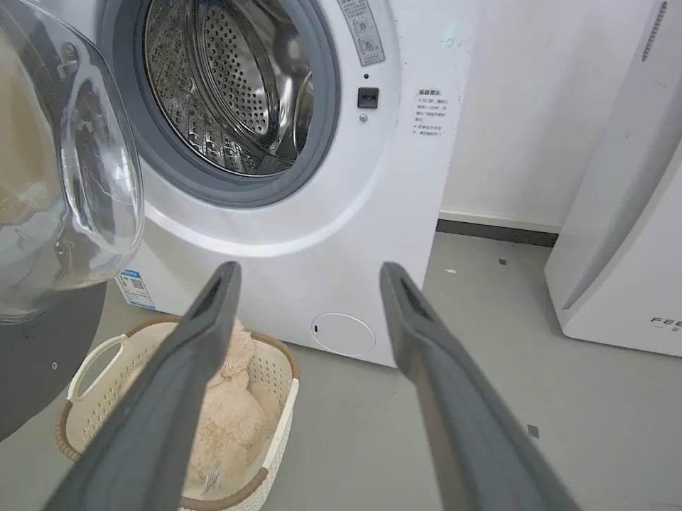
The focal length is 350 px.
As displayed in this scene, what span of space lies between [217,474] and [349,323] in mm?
289

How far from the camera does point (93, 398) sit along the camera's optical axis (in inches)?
17.80

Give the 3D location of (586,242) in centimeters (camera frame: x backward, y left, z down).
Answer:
(-67.8, -44.7, -2.5)

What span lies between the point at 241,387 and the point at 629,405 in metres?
0.65

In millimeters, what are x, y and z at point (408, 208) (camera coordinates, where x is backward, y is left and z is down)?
(-435, -81, -59)

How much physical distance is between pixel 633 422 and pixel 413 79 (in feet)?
2.15

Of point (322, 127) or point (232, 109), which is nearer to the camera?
point (322, 127)

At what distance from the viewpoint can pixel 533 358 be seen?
0.70 m

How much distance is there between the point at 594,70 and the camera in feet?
2.36

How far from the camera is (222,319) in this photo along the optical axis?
87 mm

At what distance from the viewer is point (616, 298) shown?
0.64 meters

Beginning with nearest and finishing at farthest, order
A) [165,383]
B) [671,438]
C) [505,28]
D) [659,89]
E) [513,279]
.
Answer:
1. [165,383]
2. [659,89]
3. [671,438]
4. [505,28]
5. [513,279]

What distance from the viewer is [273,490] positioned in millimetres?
492

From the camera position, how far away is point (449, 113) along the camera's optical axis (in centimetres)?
36.0

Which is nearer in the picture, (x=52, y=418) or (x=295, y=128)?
(x=52, y=418)

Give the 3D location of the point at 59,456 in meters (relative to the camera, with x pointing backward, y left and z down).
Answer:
(-0.501, 0.452, 0.326)

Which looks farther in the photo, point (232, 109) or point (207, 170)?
point (232, 109)

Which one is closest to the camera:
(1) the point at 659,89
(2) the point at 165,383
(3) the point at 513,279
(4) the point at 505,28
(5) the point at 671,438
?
(2) the point at 165,383

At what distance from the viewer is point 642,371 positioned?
0.68 m

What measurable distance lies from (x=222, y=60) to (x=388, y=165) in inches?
20.81

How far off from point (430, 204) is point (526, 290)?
55.0 cm

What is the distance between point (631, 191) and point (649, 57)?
195 millimetres

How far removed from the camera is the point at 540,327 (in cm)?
76.1
